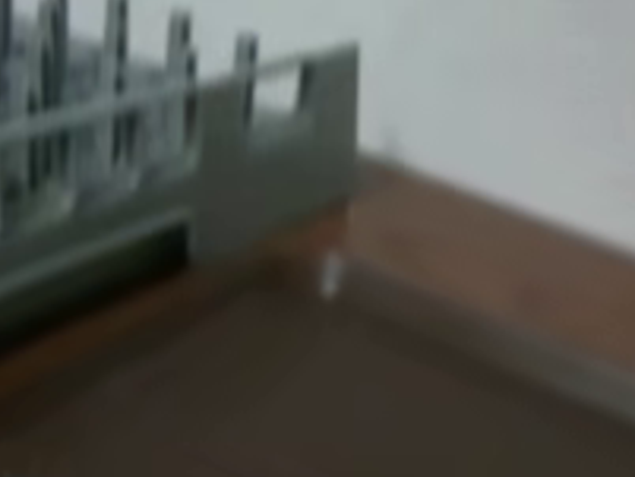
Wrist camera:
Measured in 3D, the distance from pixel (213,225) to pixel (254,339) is 89 millimetres.
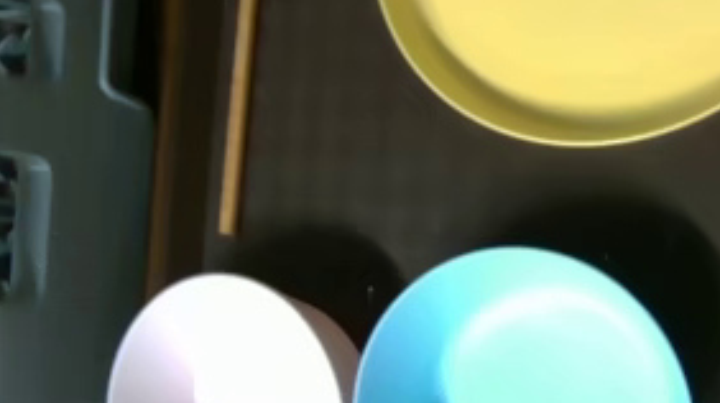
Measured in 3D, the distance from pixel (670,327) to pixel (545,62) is 111 millimetres.
